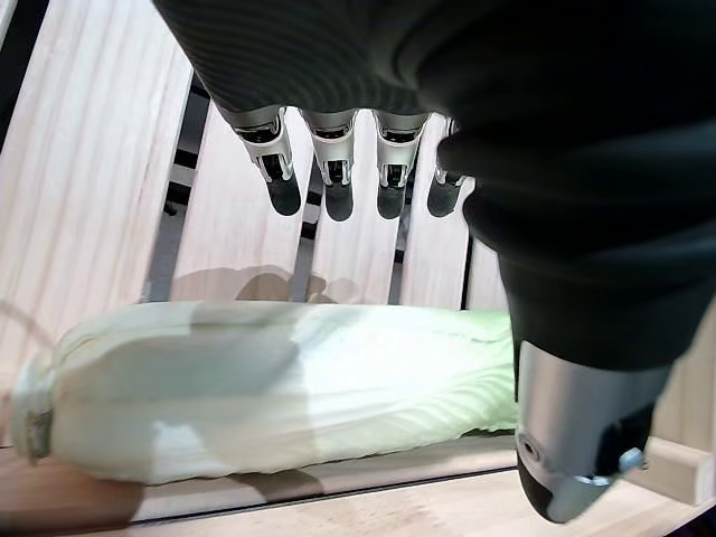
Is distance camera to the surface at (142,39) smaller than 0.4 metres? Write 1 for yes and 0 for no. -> 1
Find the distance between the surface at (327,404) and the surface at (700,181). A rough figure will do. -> ~0.12 metres
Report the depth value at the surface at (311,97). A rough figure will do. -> ~0.08 metres
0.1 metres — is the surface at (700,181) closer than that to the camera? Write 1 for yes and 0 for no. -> 1
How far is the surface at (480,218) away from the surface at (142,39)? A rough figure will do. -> ~0.21 metres
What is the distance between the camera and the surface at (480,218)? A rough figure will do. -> ~0.06 metres
